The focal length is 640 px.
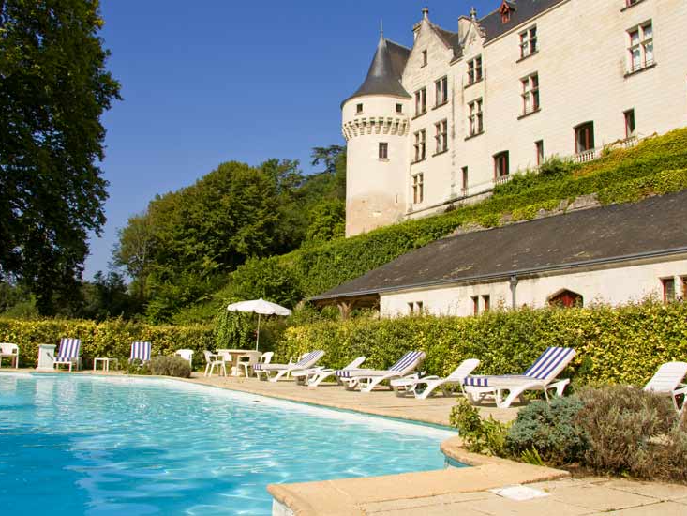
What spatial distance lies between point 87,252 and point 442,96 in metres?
24.2

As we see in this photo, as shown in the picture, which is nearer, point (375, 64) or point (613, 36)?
point (613, 36)

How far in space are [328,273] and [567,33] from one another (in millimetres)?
17510

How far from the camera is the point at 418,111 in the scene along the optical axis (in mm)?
42651

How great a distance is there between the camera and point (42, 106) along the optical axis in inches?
957

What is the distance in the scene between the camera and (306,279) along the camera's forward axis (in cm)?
3799

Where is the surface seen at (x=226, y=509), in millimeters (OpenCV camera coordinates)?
(-1051, 2258, 5756)

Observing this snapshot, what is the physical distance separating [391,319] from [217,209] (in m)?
34.3

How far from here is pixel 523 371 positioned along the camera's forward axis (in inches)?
509

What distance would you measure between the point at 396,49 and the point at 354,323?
32497 millimetres

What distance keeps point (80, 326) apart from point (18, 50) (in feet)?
32.3

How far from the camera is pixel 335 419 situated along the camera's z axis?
10.8 meters

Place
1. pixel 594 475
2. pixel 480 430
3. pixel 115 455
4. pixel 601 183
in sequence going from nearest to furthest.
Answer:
1. pixel 594 475
2. pixel 480 430
3. pixel 115 455
4. pixel 601 183

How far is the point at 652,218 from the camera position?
55.5 ft

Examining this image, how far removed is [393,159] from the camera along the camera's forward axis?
141 ft

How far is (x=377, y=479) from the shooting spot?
15.7 feet

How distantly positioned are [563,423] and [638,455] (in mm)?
645

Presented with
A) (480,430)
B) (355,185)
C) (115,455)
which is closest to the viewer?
(480,430)

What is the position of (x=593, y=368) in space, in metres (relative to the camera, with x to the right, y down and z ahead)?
(4.49, 1.98, 11.55)

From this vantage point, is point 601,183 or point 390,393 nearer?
point 390,393

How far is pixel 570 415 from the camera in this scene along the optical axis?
560 centimetres

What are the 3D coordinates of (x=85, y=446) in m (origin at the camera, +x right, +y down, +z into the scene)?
(-3.37, 2.46, 8.39)

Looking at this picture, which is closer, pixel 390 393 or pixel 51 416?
pixel 51 416
